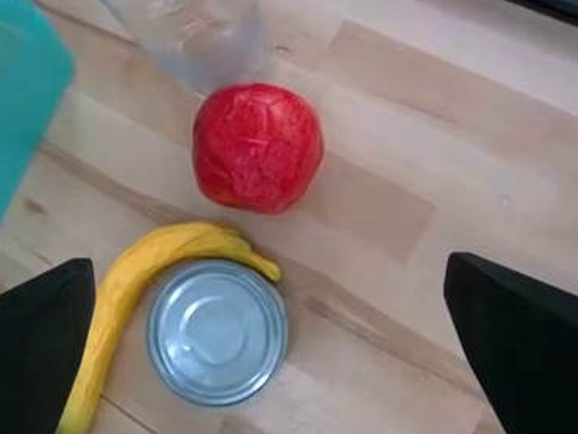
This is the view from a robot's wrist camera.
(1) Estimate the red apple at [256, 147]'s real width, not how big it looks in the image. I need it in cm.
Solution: 7.4 cm
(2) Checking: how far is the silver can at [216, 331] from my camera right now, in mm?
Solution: 312 mm
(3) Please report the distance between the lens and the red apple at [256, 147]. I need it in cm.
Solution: 27.6 cm
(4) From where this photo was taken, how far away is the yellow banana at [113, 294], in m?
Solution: 0.324 m
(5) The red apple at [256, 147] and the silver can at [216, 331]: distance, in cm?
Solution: 11.6 cm
